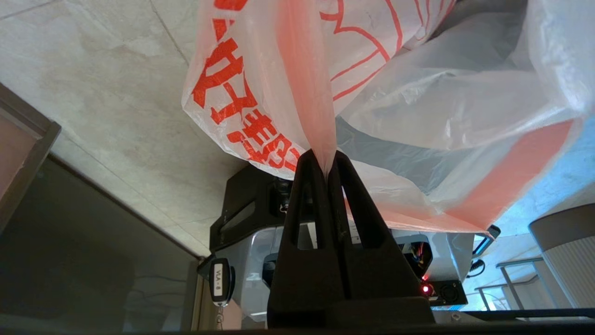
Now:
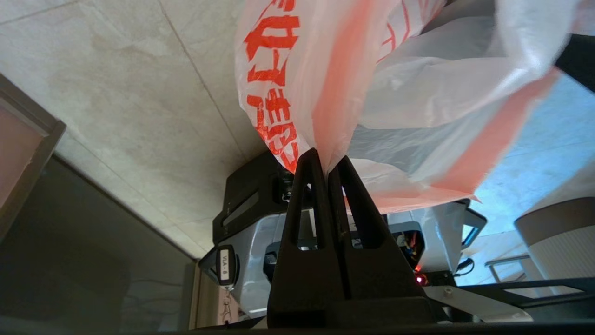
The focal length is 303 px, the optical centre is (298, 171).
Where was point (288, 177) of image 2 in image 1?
[285, 189]
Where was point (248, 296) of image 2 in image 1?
[248, 300]
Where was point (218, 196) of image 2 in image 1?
[219, 197]
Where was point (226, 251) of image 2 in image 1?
[220, 265]
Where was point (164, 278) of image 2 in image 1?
[167, 277]
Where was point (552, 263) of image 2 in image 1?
[567, 269]
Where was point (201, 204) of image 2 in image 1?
[203, 205]
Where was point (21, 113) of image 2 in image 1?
[13, 115]
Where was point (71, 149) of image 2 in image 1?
[68, 150]
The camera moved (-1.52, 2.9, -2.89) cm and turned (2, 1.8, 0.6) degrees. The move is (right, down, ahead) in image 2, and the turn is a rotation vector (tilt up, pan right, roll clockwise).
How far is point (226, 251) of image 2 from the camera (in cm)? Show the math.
Same point in image 1: (220, 265)
Lens distortion: small
Corrected for the turn = (220, 265) rotated by (-2, -1.8, -0.6) degrees = (210, 278)
Disparity in y = 278 − 251 = 27 px
Pixels from centre = 278 − 171 = 107 px
Depth = (focal length × move down − pixels from centre × move ahead) ÷ disparity = (303 × 2.9 − 107 × (-2.89)) ÷ 27 = (878.7 − (-309.23)) ÷ 27 = 1187.93 ÷ 27 = 44.0 cm
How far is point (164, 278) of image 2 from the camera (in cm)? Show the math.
Same point in image 1: (167, 277)
Lens distortion: small
Corrected for the turn = (167, 277) rotated by (-2, -1.8, -0.6) degrees = (155, 292)
Disparity in y = 292 − 278 = 14 px
Pixels from centre = 292 − 171 = 121 px
Depth = (focal length × move down − pixels from centre × move ahead) ÷ disparity = (303 × 2.9 − 121 × (-2.89)) ÷ 14 = (878.7 − (-349.69)) ÷ 14 = 1228.39 ÷ 14 = 87.7 cm
